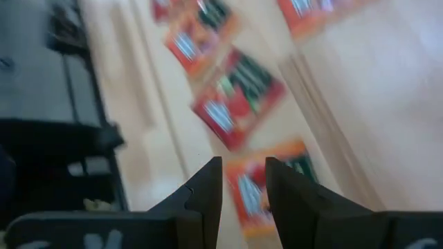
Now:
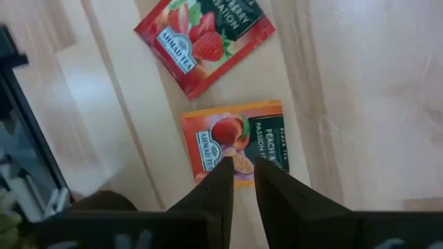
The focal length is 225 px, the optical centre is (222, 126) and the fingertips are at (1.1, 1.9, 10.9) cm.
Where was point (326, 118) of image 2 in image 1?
[353, 152]
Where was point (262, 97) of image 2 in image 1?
[287, 139]
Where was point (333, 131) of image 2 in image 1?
[363, 163]
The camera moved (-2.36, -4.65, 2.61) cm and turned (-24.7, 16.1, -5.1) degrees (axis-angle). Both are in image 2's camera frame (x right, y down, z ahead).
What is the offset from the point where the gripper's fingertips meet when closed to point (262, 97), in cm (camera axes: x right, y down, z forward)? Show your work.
In image 1: (287, 139)
Lens distortion: small
With the camera's turn undone = (287, 139) rotated by (24.7, -16.1, 5.1) degrees = (226, 42)
Parallax in y = 42 - 97 = -55 px
Pixels from centre = 42 - 126 = -84 px
Depth = (focal length * move down - pixels from centre * move ahead) / parallax = (225 * (-4.65) - (-84) * 2.61) / (-55) = (-1046.25 - (-219.24)) / (-55) = -827.01 / (-55) = 15.0 cm
Right of the camera = (x - centre x) * depth / focal length = (262 - 222) * 15.0 / 225 = 2.7 cm
Down from the camera = (y - centre y) * depth / focal length = (97 - 126) * 15.0 / 225 = -1.9 cm
From the fingertips = (right, down, depth) - fingertips = (2.7, -1.9, 15.0) - (1.1, 1.9, 10.9) = (1.6, -3.8, 4.1) cm
Between the fingers? no
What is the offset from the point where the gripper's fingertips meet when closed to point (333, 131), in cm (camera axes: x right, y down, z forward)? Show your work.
In image 1: (363, 163)
Lens distortion: small
With the camera's turn undone = (363, 163) rotated by (24.7, -16.1, 5.1) degrees = (288, 74)
Parallax in y = 74 - 131 = -57 px
Pixels from centre = 74 - 126 = -52 px
Depth = (focal length * move down - pixels from centre * move ahead) / parallax = (225 * (-4.65) - (-52) * 2.61) / (-57) = (-1046.25 - (-135.72)) / (-57) = -910.53 / (-57) = 16.0 cm
Right of the camera = (x - centre x) * depth / focal length = (333 - 222) * 16.0 / 225 = 7.9 cm
Down from the camera = (y - centre y) * depth / focal length = (131 - 126) * 16.0 / 225 = 0.4 cm
From the fingertips = (right, down, depth) - fingertips = (7.9, 0.4, 16.0) - (1.1, 1.9, 10.9) = (6.8, -1.5, 5.1) cm
Between the fingers? no
